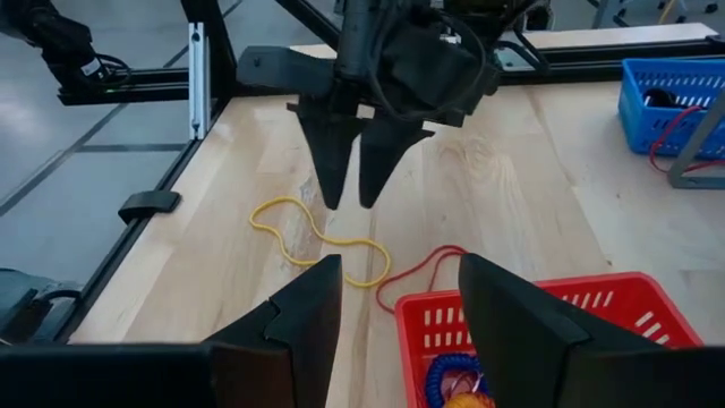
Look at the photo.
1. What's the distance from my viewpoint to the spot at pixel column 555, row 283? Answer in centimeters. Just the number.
21.8
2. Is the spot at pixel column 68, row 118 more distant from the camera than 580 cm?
No
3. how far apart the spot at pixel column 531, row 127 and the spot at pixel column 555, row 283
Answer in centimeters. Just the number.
26.8
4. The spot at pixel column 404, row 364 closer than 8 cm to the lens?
No
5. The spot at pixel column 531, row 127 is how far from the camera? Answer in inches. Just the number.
17.0
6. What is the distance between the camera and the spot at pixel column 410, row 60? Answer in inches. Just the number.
8.8
